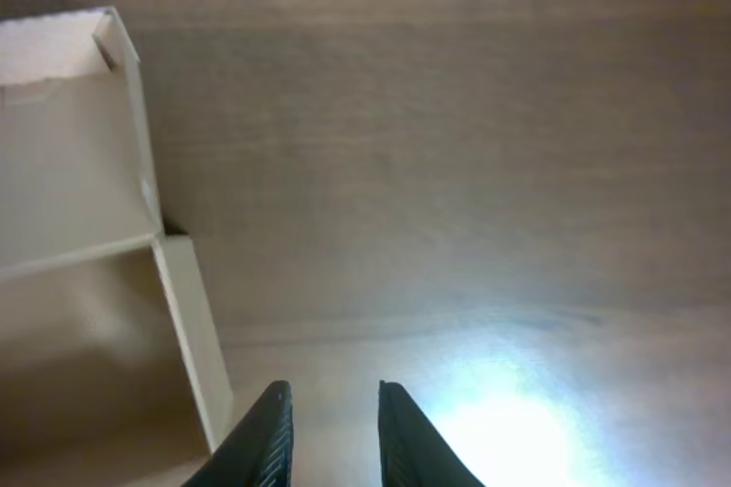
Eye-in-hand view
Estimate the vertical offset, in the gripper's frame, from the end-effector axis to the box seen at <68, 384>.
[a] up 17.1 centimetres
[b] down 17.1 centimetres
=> b
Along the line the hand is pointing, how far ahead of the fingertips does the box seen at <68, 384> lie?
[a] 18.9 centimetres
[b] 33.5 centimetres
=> a
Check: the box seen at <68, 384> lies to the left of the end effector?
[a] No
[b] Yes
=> b
